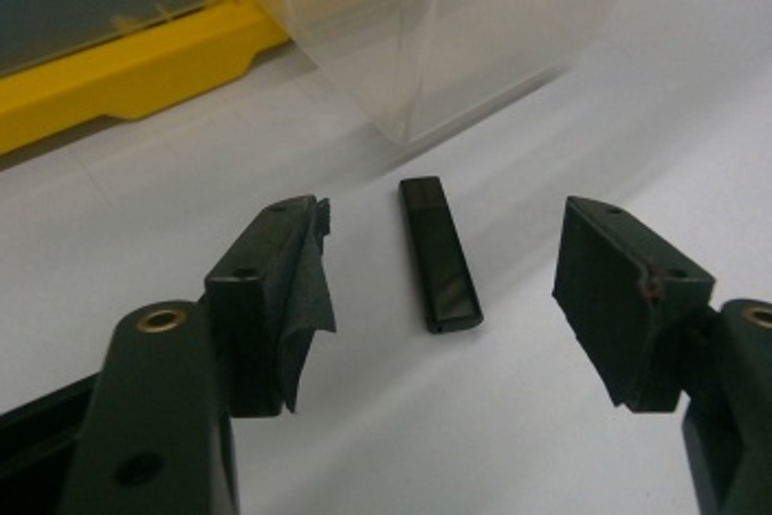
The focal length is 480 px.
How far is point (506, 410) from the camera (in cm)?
14.4
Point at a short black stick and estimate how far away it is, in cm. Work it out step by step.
Position in the image: (443, 269)
Endpoints: (414, 259), (461, 247)
Apparent span = √((461 − 414)² + (259 − 247)²) = 49 px
True span ≈ 1.6 cm
Distance = focal length × true span ÷ apparent span = 480 × 1.6 ÷ 49 = 15.7 cm
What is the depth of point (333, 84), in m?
0.21
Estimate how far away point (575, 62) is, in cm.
23.3
